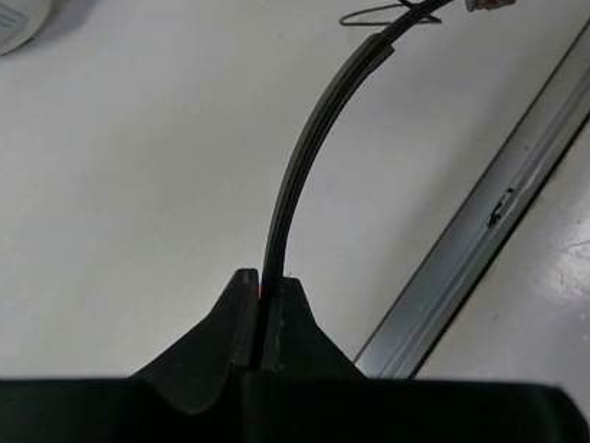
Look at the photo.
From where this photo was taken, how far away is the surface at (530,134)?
Around 438 millimeters.

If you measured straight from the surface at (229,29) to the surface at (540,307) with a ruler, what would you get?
Around 327 millimeters.

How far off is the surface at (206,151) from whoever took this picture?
Around 454 millimeters.

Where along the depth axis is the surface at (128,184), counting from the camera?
Around 455 millimeters.

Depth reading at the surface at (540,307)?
Around 412 millimeters.

